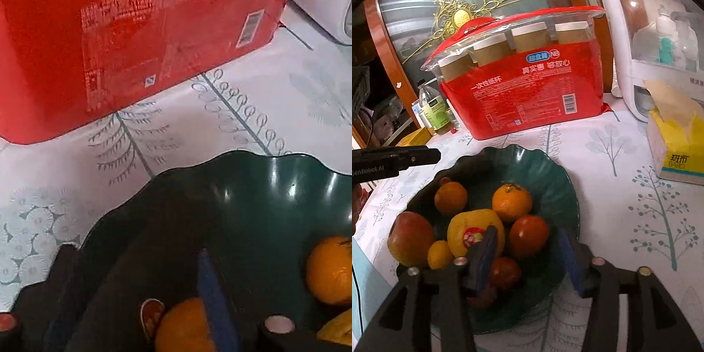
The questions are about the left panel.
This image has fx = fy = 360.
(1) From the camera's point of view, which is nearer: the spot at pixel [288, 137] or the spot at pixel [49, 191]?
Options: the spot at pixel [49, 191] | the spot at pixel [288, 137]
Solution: the spot at pixel [49, 191]
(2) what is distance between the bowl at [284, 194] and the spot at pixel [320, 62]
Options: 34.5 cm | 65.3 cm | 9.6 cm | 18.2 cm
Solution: 18.2 cm
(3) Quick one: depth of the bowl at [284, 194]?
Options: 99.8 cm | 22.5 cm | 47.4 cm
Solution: 22.5 cm
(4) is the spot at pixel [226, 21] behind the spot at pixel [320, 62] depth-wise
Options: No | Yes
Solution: No
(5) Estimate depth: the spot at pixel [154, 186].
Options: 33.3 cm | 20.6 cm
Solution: 20.6 cm
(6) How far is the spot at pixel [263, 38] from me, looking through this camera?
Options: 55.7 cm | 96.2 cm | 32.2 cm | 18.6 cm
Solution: 32.2 cm
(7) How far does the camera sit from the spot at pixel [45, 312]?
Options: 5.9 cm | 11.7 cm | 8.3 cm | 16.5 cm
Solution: 8.3 cm
